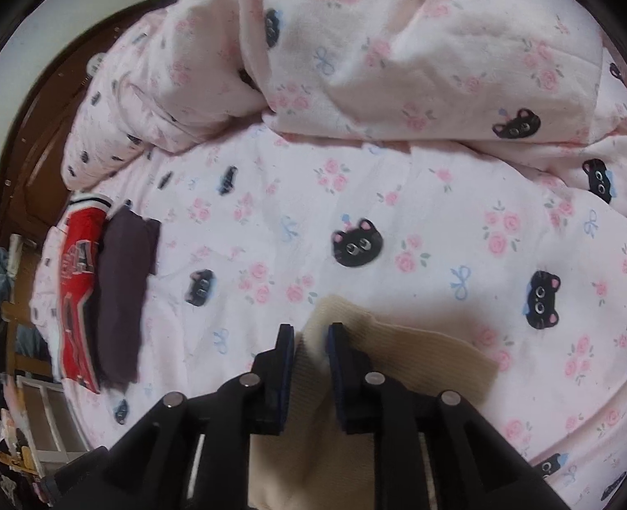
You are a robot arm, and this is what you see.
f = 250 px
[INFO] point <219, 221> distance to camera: 23.4 cm
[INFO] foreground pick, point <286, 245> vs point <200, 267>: point <286, 245>
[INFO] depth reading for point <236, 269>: 19.4 cm
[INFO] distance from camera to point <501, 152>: 11.7 cm
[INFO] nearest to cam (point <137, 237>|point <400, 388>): point <400, 388>
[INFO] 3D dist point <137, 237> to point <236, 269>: 15.0 cm
